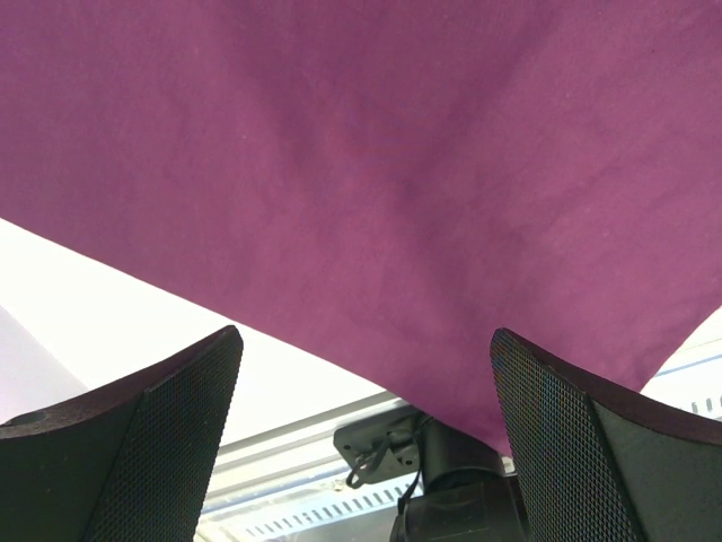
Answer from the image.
distance camera the cloth at column 379, row 181
A. 1.20 m
B. 0.57 m
C. 0.13 m
D. 0.27 m
=> D.
Does the ray from the fingers go within 0.03 m of the cloth at column 379, row 181?
A. Yes
B. No
=> B.
